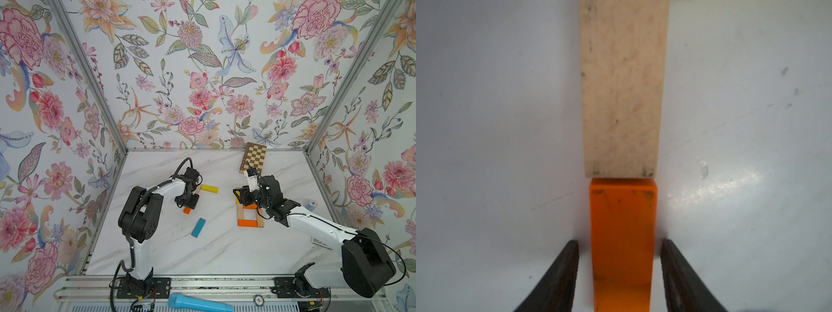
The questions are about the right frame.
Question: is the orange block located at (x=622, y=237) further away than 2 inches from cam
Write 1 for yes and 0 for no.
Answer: 1

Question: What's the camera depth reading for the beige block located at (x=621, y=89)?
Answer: 2.4 inches.

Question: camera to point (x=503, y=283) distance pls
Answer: 4.1 inches.

